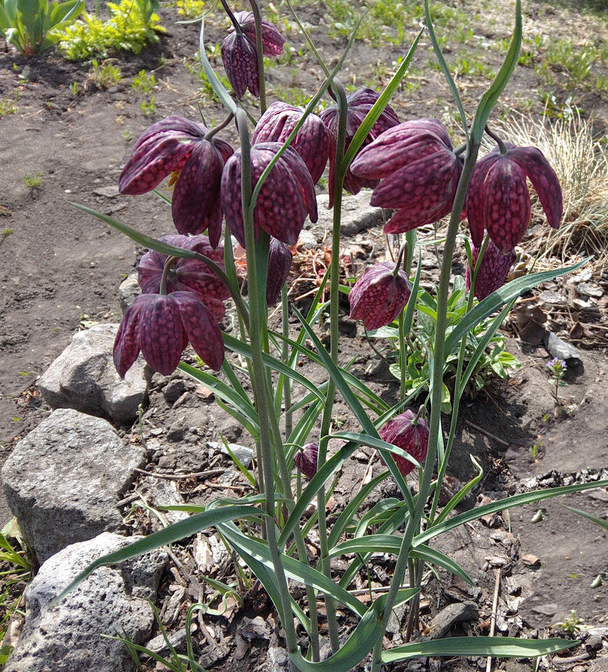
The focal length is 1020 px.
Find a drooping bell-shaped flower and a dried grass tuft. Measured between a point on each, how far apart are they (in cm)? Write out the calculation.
Drooping bell-shaped flower: pixel (192, 168), depth ≈ 43.9 cm
Dried grass tuft: pixel (574, 183), depth ≈ 103.5 cm
Offset across the image ≈ 33.4 cm
Depth offset = 103.5 - 43.9 = 59.6 cm
Distance = √(offset across the image² + depth offset²) = √(33.4² + 59.6²) = 68.3 cm
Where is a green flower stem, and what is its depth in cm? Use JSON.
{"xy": [334, 352], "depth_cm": 51.3}
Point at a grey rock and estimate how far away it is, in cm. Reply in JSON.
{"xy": [95, 377], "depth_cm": 80.9}
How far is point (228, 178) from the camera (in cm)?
43.1
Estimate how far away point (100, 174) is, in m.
1.16
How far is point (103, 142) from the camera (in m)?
1.23
